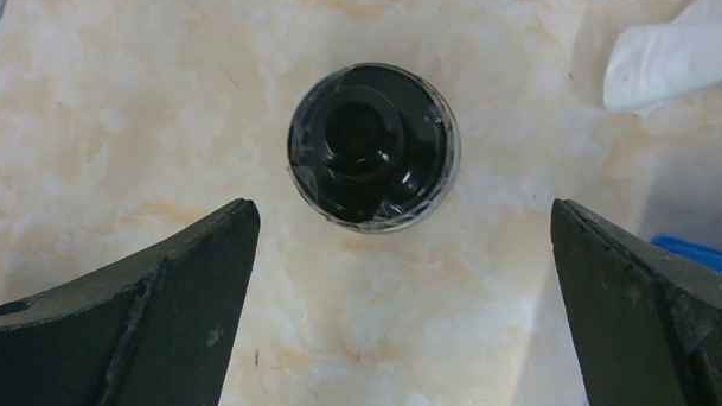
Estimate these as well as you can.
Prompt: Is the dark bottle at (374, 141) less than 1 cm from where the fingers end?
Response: no

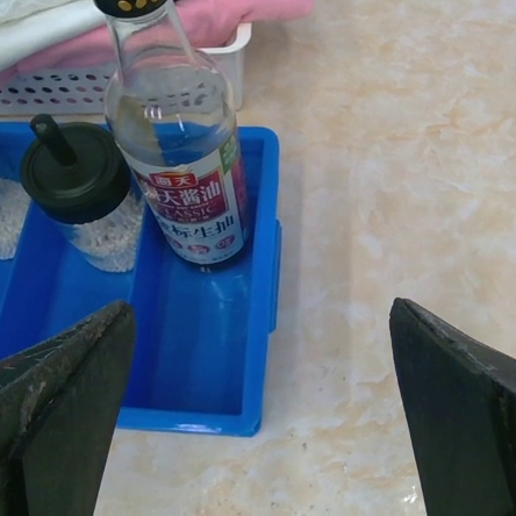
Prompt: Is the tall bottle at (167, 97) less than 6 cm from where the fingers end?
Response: no

